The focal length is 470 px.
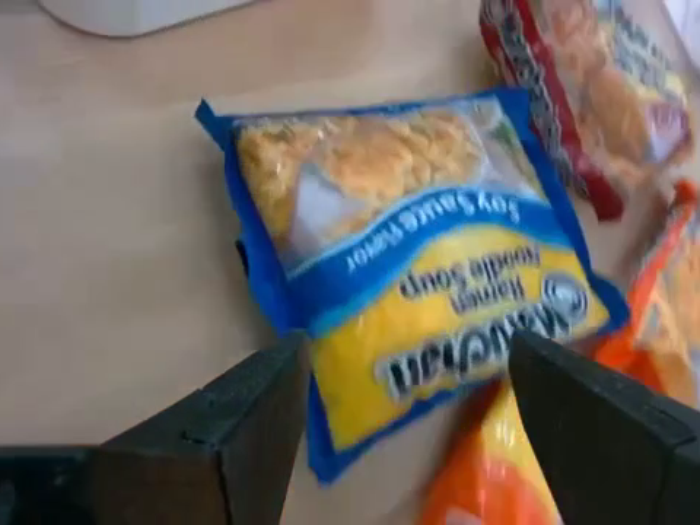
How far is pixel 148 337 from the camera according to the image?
0.483 feet

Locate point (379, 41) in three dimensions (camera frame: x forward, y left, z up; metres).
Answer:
(0.223, -0.014, 0.104)

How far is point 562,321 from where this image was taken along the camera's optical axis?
17.3cm

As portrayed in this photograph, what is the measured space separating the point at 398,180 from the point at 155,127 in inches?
3.47

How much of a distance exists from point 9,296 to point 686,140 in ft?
0.935

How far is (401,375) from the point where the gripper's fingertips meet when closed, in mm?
32

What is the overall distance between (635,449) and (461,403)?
0.118m

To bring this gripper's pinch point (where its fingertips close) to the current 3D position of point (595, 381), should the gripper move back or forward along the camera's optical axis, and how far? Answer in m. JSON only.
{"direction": "back", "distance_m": 0.033}

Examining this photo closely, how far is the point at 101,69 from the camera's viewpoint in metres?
0.169

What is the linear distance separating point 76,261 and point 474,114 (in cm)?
16.0

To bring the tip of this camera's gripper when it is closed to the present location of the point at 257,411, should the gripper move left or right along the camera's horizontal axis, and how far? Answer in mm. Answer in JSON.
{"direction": "left", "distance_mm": 28}

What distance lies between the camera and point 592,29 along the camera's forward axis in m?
0.212

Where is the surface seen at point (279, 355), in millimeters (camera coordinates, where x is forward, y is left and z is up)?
(90, 13, -18)

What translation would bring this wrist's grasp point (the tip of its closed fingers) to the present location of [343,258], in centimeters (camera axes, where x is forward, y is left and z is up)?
(3.6, 1.6, 2.1)

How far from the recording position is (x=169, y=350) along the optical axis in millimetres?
148

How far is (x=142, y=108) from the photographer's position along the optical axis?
0.170 metres

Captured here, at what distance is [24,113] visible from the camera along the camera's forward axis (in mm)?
155

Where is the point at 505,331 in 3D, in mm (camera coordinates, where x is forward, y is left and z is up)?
(157, -52, -23)

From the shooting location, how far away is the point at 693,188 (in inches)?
9.64

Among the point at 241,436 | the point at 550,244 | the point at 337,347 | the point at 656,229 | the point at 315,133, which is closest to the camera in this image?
the point at 241,436

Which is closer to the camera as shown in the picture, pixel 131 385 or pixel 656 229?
pixel 131 385

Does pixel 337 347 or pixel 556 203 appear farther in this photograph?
pixel 556 203

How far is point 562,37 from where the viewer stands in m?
0.209

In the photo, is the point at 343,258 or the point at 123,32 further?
the point at 123,32

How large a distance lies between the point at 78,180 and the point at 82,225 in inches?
0.62

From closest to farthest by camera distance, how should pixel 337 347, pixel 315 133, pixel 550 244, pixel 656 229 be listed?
1. pixel 337 347
2. pixel 315 133
3. pixel 550 244
4. pixel 656 229

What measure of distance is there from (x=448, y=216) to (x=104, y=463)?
0.143 metres
